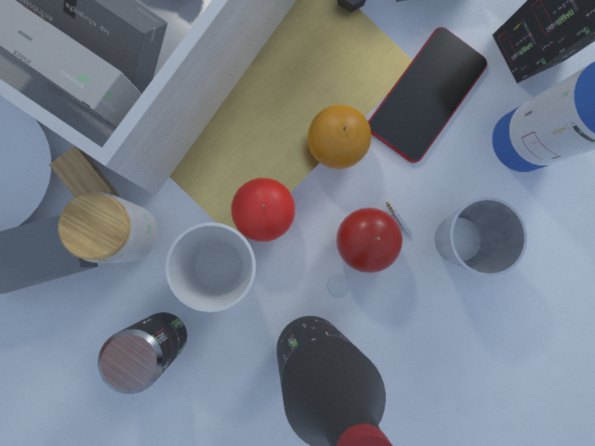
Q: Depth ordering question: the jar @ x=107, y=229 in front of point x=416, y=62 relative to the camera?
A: Yes
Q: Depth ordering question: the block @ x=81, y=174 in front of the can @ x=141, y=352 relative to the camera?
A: No
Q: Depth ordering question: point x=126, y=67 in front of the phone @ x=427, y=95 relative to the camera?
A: Yes
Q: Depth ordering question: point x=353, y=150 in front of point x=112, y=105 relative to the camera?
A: No
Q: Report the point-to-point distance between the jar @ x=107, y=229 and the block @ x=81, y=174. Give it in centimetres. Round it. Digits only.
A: 13
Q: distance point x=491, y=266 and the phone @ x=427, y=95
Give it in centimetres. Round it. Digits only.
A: 21
